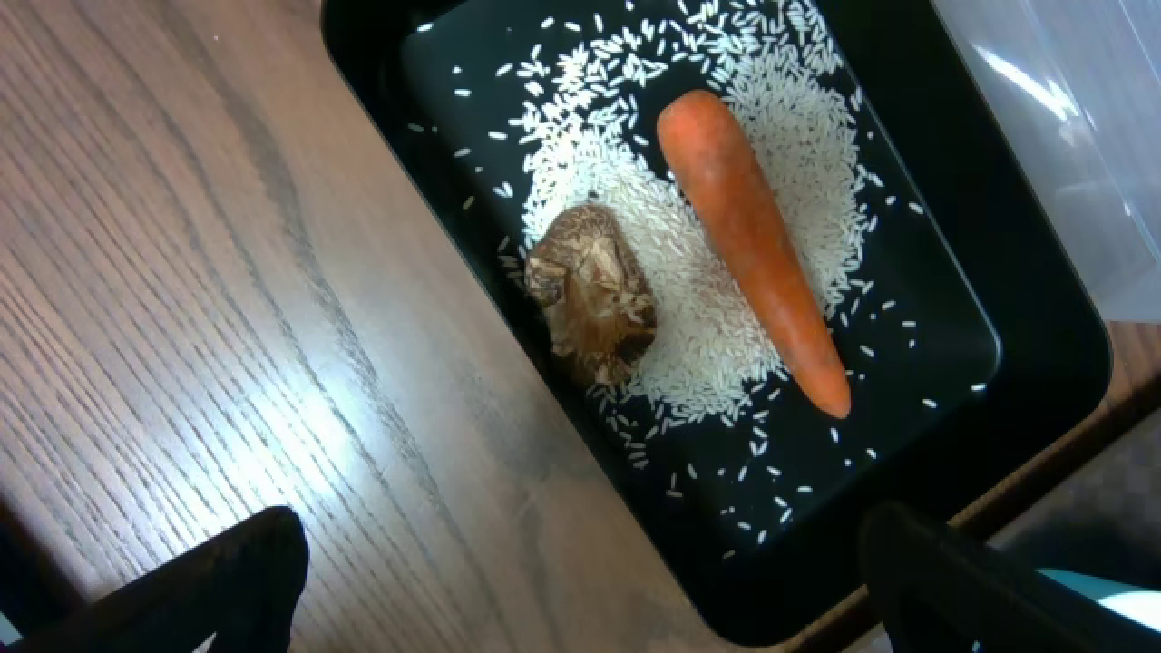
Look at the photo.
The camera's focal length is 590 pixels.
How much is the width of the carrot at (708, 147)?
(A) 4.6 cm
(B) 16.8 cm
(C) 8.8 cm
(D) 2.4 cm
(D) 2.4 cm
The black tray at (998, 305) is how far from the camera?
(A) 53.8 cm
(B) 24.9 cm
(B) 24.9 cm
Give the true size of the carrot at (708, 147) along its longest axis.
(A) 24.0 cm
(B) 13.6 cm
(B) 13.6 cm
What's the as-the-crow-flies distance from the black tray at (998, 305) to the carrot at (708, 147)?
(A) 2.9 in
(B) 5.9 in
(B) 5.9 in
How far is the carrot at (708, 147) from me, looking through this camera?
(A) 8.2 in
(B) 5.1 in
(A) 8.2 in
